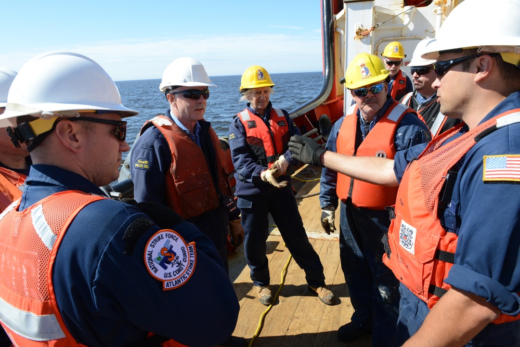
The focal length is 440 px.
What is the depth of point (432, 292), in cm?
131.6
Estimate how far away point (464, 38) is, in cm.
124.9
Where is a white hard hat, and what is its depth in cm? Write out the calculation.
Position in the image: (185, 74)
Edge pixels: (163, 76), (206, 73)
Span in pixels = √((206 - 163)² + (76 - 73)²) = 43 px
Physical span ≈ 21.7 cm
Distance = focal length · physical span / span in pixels = 440 · 21.7 / 43 = 222.0 cm
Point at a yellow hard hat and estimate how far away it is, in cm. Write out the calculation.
Position in the image: (364, 71)
Edge pixels: (345, 78), (384, 64)
Span in pixels = √((384 - 345)² + (78 - 64)²) = 41 px
Physical span ≈ 20.6 cm
Distance = focal length · physical span / span in pixels = 440 · 20.6 / 41 = 221.1 cm
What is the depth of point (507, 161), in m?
1.117
